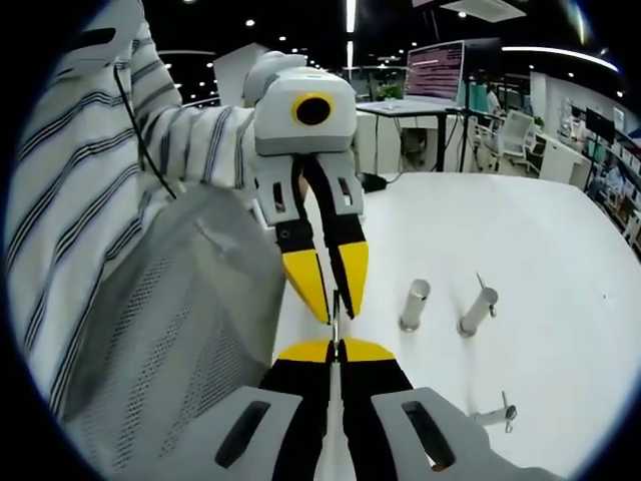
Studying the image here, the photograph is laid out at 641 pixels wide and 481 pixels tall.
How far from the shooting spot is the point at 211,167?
0.228 m

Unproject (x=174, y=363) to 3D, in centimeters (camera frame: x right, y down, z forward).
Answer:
(-14.8, 11.3, 13.8)

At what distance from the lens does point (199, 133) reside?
0.211 meters

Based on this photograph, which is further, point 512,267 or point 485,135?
point 485,135

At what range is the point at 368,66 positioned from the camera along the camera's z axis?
380.1 centimetres

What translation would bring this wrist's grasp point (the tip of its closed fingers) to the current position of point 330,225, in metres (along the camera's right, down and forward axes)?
(-0.004, -0.075, 0.017)

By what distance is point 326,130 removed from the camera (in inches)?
5.39

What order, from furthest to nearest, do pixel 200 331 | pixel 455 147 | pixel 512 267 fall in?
pixel 455 147
pixel 512 267
pixel 200 331

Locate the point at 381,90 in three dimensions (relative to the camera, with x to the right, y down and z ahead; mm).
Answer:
(668, -2038, 2205)

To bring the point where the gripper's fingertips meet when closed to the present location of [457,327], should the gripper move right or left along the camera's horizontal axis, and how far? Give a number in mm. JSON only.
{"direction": "right", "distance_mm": 137}

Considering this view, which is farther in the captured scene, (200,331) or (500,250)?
(500,250)

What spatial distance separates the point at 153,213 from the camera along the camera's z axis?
161mm

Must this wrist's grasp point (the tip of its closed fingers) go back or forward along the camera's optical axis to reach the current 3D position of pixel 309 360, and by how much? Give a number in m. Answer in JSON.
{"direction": "back", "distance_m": 0.043}

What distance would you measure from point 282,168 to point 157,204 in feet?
0.499

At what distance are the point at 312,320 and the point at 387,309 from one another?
8.7 centimetres

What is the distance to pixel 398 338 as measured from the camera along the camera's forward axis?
7.96 inches

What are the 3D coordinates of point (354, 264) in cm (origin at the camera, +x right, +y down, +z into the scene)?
(1.5, 1.2, 13.3)

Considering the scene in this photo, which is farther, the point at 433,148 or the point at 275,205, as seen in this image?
the point at 433,148

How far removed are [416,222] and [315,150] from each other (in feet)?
0.830

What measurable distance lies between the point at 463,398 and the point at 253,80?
322 mm

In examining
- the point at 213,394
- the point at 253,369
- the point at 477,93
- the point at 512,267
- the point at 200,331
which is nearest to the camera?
the point at 213,394

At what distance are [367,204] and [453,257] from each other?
19.8 cm

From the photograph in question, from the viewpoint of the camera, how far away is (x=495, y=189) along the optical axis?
1.352ft

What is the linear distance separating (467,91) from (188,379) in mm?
2094

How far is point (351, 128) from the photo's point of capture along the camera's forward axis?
14.0 centimetres

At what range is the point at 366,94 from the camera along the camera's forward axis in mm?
4269

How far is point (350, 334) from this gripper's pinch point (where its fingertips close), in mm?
97
